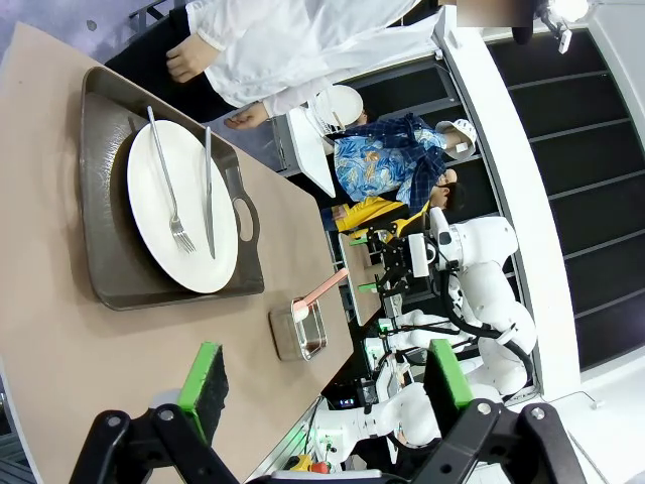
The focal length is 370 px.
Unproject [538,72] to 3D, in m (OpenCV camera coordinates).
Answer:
(2.793, -2.258, 3.758)

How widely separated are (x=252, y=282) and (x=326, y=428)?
2.312 ft

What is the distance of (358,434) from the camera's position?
1.085 meters

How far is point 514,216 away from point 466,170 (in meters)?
0.858

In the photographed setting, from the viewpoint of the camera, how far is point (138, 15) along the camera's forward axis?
5.587ft

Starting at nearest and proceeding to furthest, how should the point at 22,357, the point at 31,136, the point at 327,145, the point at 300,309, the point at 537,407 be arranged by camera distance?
the point at 537,407
the point at 22,357
the point at 31,136
the point at 300,309
the point at 327,145

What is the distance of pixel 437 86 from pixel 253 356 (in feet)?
15.475

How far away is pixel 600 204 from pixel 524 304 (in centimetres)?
159.1

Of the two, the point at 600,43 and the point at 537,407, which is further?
the point at 600,43

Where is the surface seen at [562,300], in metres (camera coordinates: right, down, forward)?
(2.883, 0.635, 3.696)

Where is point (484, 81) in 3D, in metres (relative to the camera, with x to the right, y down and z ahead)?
(2.059, -2.107, 4.001)

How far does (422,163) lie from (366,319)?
1.032 metres

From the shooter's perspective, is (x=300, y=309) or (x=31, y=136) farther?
(x=300, y=309)

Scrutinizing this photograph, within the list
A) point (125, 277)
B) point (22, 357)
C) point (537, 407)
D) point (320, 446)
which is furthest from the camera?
point (320, 446)

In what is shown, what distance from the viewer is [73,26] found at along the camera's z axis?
121.7 cm

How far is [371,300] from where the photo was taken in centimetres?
262.0

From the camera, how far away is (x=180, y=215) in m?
0.485

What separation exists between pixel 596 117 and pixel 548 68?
885 mm

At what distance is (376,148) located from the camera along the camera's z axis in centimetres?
203.0

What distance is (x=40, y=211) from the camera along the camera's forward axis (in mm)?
273

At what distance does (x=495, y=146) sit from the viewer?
157.05 inches

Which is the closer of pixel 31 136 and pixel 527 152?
pixel 31 136

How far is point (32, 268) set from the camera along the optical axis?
0.253 m
